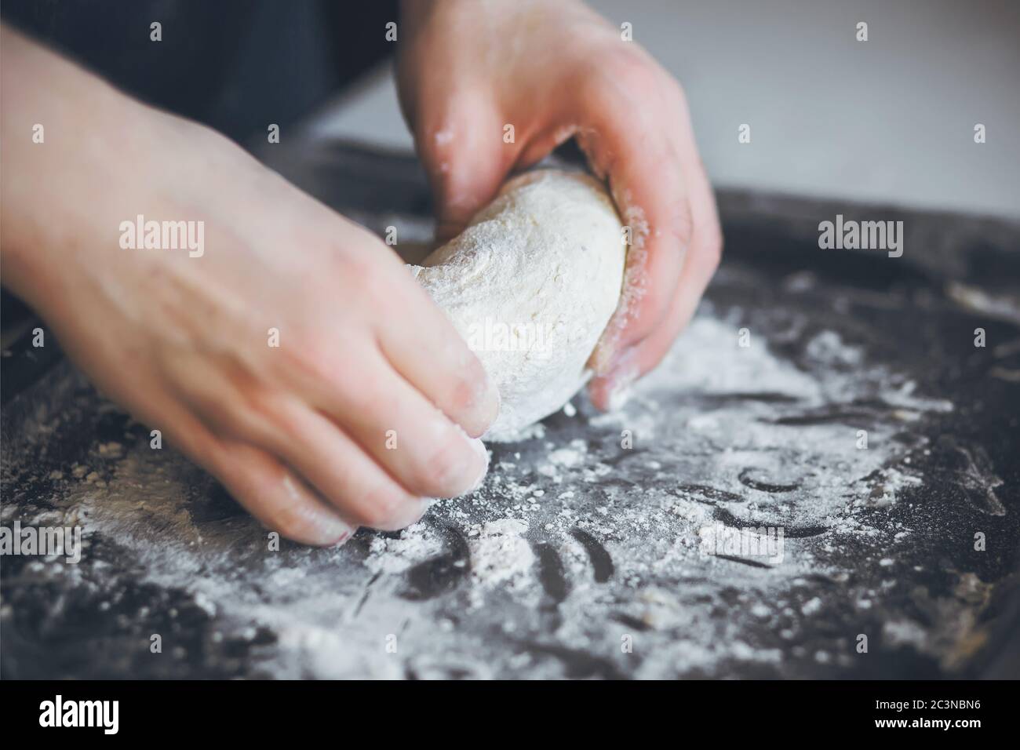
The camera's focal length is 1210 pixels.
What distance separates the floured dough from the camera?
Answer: Around 0.416 meters
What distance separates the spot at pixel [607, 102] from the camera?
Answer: Around 0.445 meters
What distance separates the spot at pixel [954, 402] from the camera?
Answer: Around 0.474 meters
